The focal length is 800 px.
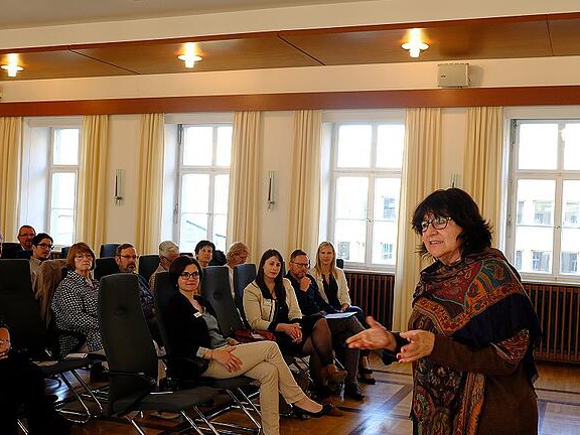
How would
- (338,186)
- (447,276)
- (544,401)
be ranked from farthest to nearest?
(338,186) > (544,401) > (447,276)

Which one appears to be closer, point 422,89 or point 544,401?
point 544,401

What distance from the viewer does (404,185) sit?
30.7 ft

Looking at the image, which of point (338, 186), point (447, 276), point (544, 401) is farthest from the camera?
point (338, 186)

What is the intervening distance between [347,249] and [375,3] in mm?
3326

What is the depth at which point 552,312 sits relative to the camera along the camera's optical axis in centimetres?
883

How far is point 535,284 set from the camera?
29.1 ft

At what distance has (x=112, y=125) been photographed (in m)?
11.0

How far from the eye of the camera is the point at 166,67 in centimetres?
1021

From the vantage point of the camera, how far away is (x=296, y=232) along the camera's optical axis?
986cm

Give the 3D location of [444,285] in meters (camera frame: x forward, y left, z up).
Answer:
(2.66, -0.51, -0.23)

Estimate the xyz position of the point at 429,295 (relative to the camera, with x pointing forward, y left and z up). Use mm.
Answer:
(2696, -471, -263)

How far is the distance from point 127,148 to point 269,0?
11.9 feet

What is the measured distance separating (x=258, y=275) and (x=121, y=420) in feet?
5.56

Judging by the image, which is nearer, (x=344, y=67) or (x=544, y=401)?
(x=544, y=401)

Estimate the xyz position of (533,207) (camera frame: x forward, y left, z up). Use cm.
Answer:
(926, -282, 11)

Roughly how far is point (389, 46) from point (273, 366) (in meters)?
4.34

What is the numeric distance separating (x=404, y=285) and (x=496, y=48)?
285 centimetres

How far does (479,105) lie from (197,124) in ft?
12.4

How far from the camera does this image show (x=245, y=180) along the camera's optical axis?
10191 millimetres

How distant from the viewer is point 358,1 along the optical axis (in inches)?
316

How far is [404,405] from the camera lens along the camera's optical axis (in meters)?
6.75

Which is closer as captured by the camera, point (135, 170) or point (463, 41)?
point (463, 41)
